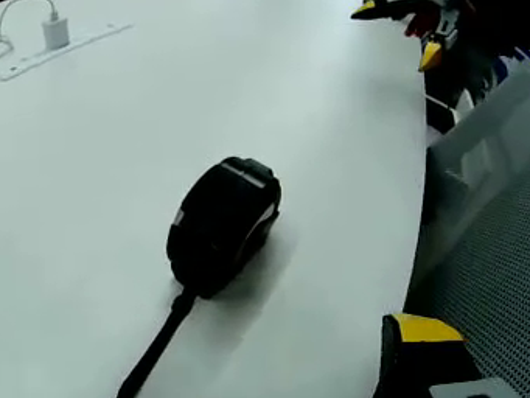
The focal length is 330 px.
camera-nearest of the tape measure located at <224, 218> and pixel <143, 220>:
the tape measure located at <224, 218>
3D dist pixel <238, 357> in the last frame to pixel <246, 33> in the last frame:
22 inches
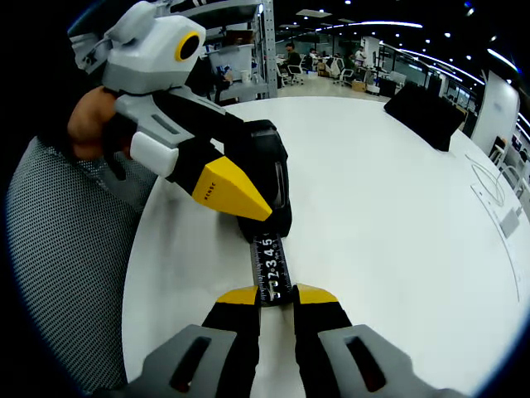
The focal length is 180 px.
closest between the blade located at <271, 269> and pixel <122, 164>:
the blade located at <271, 269>
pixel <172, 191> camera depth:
8 inches
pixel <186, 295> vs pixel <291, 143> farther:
pixel <291, 143>
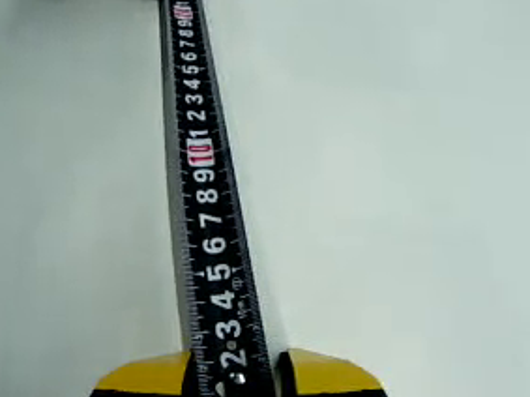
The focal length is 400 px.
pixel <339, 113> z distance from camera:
7 inches
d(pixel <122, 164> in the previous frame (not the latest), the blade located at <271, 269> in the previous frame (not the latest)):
10 inches
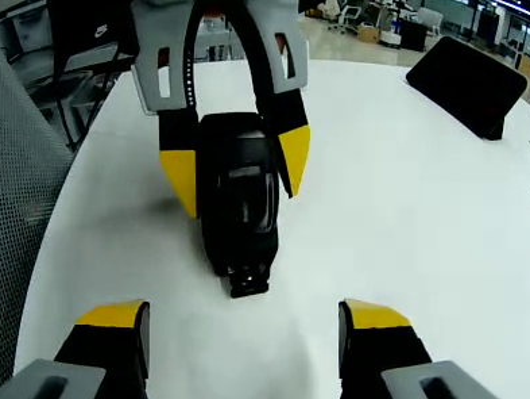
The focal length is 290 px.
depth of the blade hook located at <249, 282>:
7 inches
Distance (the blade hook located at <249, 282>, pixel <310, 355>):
2 inches
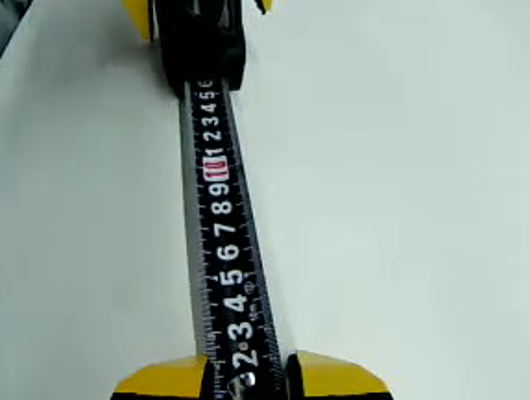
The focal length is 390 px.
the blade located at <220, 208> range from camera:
6 inches
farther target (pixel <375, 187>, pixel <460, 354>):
pixel <375, 187>
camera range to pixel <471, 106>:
8 inches
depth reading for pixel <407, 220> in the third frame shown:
6 inches
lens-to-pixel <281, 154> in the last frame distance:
7 inches
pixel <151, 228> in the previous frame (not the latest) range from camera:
8 inches
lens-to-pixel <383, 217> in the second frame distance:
6 inches
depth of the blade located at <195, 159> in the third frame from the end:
6 inches
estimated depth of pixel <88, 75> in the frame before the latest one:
48 inches
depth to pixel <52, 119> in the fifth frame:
8 inches
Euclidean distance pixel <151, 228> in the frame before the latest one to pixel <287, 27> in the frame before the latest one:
7 inches
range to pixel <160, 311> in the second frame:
4 inches
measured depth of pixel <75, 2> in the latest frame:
11 inches
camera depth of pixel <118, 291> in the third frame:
6 inches
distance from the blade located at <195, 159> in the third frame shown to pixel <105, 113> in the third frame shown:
2 inches
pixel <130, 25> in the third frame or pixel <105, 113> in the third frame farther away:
pixel <130, 25> in the third frame
